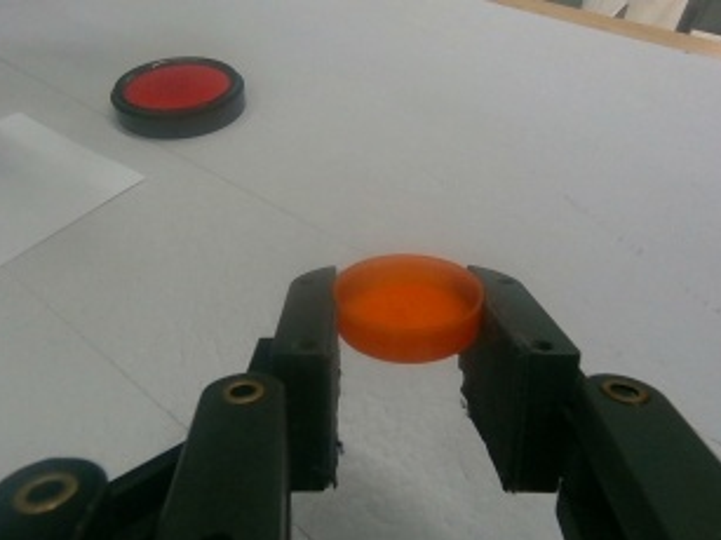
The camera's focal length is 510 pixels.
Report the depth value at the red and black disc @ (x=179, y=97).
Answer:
Approximately 26.2 cm
